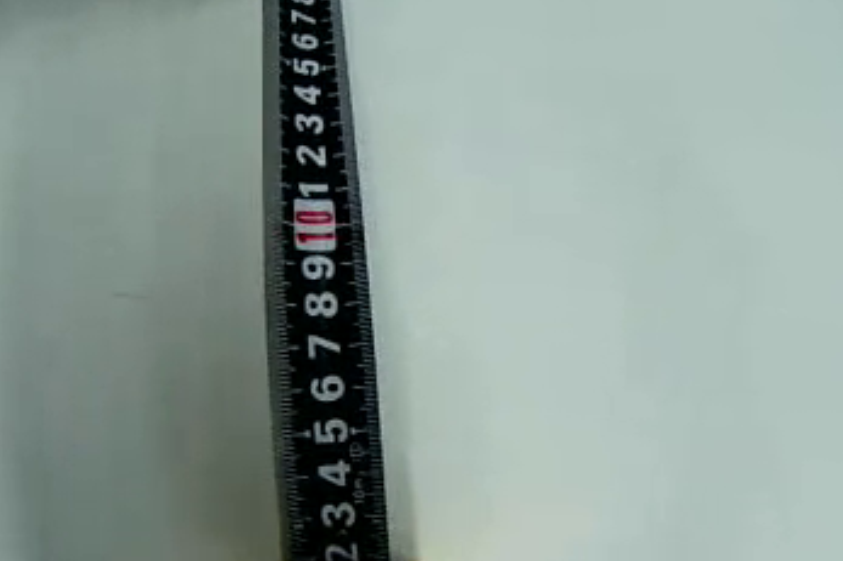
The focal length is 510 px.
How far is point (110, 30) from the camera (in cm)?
14.9
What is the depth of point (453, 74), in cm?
14.3
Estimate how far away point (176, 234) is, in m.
0.138
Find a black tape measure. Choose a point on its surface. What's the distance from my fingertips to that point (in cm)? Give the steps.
Where the fingertips would meet: pixel (367, 560), depth ~ 12.5 cm
Black tape measure: pixel (321, 307), depth ~ 11.5 cm
Forward = object depth - fingertip depth = 11.5 - 12.5 = -1.0 cm
Right of the fingertips ~ -1.1 cm
Down from the fingertips ~ -6.6 cm
Straight-line distance = sqrt(forward**2 + right**2 + down**2) = sqrt((-1.0)**2 + (-1.1)**2 + (-6.6)**2) = 6.8 cm
